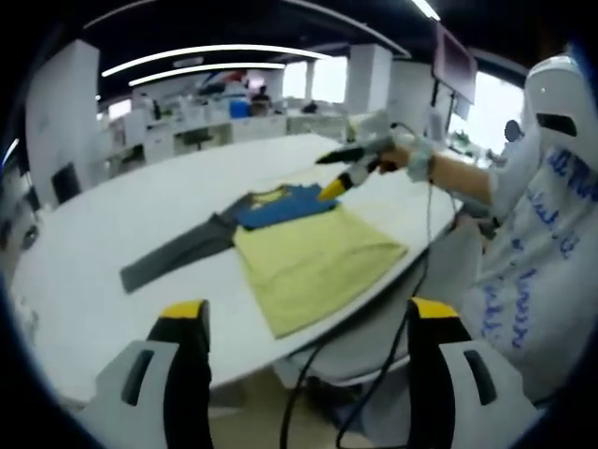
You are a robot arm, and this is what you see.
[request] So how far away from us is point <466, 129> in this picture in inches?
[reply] 89.4 inches
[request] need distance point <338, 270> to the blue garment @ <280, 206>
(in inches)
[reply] 10.6 inches
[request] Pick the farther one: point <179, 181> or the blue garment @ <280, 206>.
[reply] point <179, 181>
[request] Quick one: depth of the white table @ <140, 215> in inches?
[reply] 19.3 inches
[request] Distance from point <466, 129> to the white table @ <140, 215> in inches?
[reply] 157.5 inches
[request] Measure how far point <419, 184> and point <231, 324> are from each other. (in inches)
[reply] 35.7 inches
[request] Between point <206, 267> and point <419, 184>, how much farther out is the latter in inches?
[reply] 17.3 inches
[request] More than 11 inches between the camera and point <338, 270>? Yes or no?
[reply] yes
